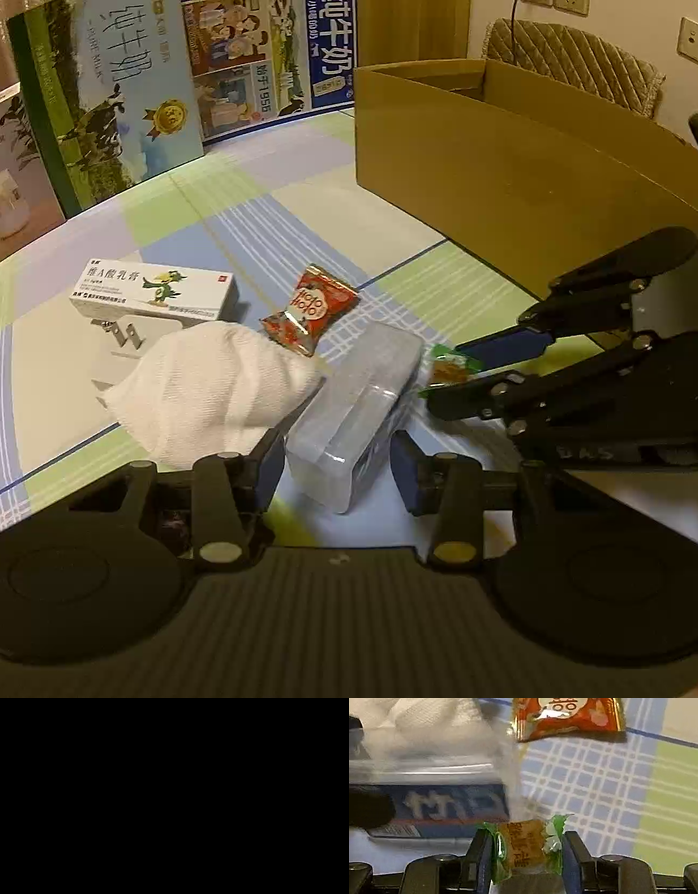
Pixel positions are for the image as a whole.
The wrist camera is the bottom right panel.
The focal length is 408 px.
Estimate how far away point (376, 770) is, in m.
0.142
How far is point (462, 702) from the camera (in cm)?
21.3
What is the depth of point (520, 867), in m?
0.138
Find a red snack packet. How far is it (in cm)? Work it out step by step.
Pixel: (568, 707)
Edge pixels: (511, 709), (622, 708)
Size in pixels = sqrt((622 - 511)**2 + (709 - 708)**2) = 111 px
True size ~ 6.8 cm
Distance from the camera = focal length * true size / size in pixels = 408 * 6.8 / 111 = 25.0 cm
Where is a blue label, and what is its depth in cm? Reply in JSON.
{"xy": [440, 796], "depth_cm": 14.3}
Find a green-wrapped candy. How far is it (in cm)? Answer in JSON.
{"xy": [524, 847], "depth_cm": 14.1}
